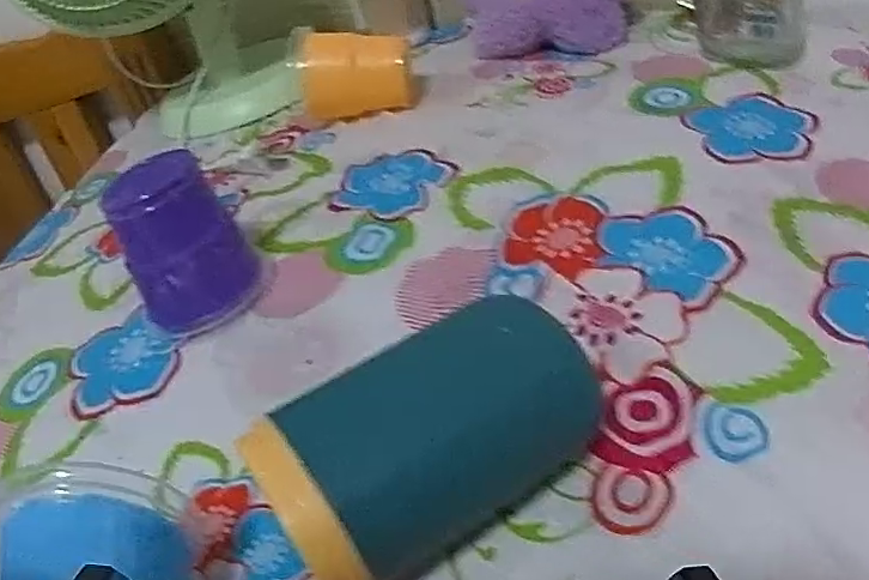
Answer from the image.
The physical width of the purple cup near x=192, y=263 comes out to 5.7 cm.
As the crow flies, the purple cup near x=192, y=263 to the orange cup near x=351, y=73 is 21.7 cm.
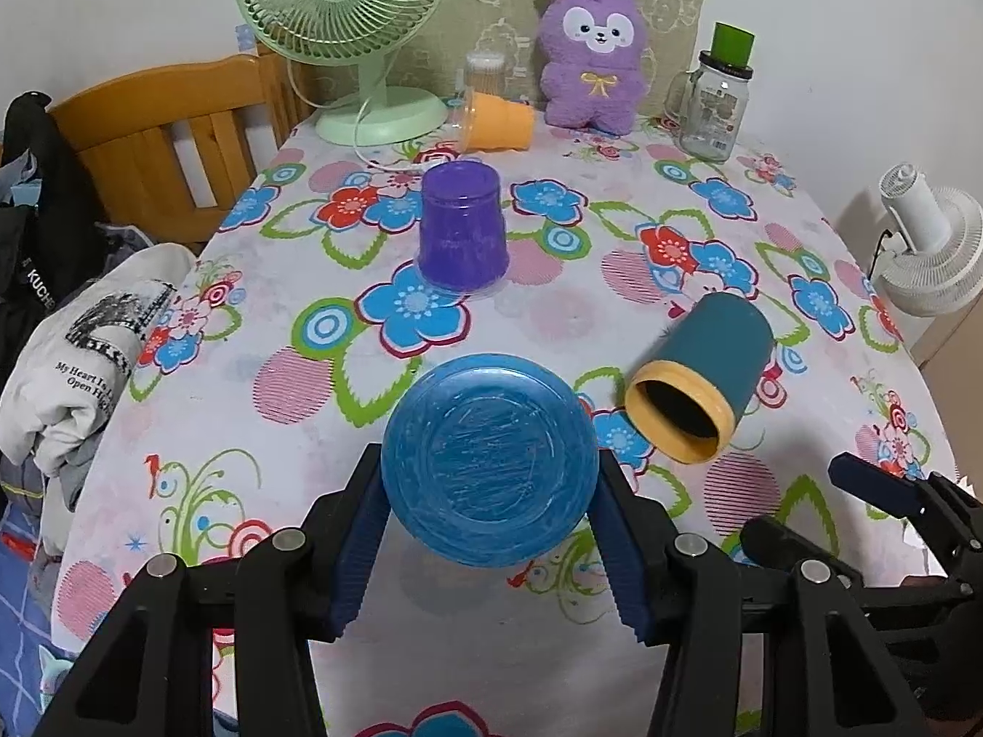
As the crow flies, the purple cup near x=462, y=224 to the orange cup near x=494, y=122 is 21.9 cm.
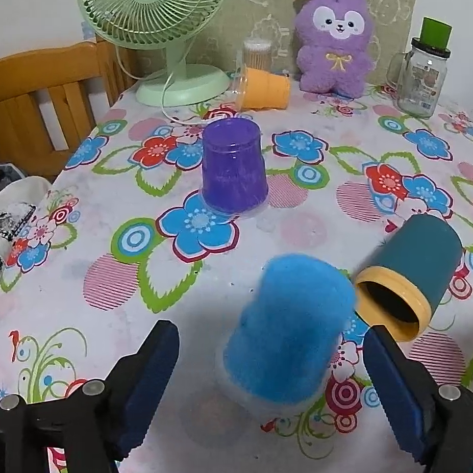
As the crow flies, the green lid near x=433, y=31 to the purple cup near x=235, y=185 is 43.9 cm.
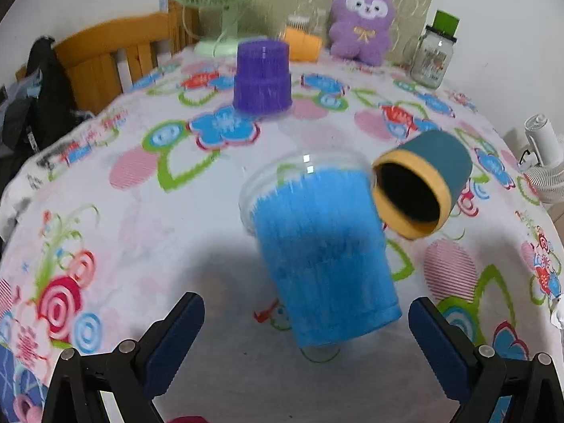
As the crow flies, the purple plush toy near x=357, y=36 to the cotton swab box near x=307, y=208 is 48.9 cm.
